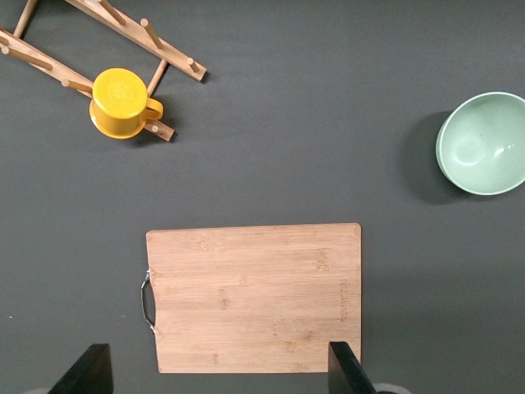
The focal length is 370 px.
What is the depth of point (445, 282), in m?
0.572
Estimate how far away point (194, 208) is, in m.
0.582
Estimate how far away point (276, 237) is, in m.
0.571
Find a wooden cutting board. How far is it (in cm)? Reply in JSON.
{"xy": [253, 299], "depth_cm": 58.7}
